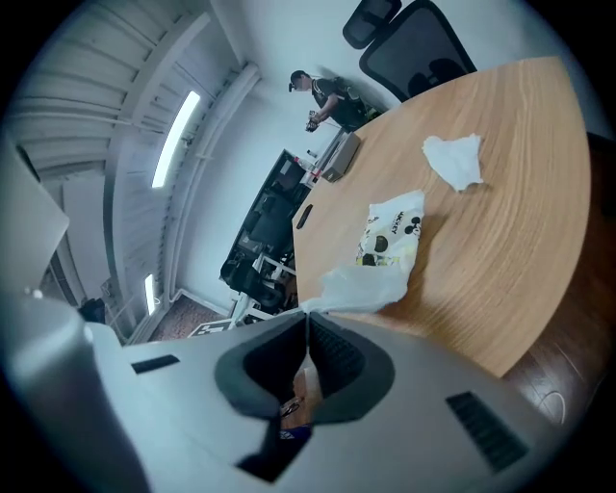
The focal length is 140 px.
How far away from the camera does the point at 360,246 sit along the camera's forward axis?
219 millimetres

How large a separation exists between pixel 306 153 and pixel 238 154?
1.350 metres

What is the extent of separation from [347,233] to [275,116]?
3117 millimetres

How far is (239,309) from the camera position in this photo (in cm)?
157.2

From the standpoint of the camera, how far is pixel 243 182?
267.7 cm

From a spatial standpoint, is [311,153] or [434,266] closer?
[434,266]

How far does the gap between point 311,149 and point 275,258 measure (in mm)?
2213

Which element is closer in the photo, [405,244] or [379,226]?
[405,244]

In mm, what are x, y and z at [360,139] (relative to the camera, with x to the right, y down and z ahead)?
(264, -517, 603)

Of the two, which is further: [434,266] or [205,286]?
[205,286]

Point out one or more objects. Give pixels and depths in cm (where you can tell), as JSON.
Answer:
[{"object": "white wipe", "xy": [360, 286]}, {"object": "pack", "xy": [390, 233], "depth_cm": 18.3}]

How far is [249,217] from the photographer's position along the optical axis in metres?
2.159

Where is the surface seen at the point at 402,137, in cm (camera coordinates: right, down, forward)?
(26.8, -29.9, 30.9)

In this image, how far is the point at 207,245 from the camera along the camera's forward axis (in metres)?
3.071

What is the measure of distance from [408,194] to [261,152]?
304.9 centimetres

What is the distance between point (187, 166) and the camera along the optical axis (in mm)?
1897

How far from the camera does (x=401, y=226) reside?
0.572ft

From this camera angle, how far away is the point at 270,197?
2684mm
